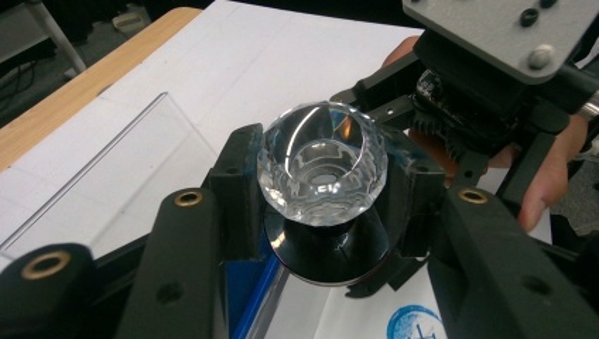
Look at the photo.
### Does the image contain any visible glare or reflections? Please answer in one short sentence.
Yes, bright reflections are visible on the shiny surfaces.

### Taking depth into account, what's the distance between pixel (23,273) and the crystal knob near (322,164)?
78 millimetres

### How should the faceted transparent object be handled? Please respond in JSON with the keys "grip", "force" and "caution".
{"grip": "Hold it evenly from opposite sides", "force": "gentle", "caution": "Avoid knocking or dropping it, as the clear material may chip or scratch"}

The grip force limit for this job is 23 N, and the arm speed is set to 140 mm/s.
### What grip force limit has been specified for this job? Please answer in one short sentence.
The specified grip force limit is 23 N.

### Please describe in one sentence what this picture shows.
A faceted transparent object with a shiny black base is positioned between the black jaws of a gripper above a white surface, with a person's hand visible on the right.

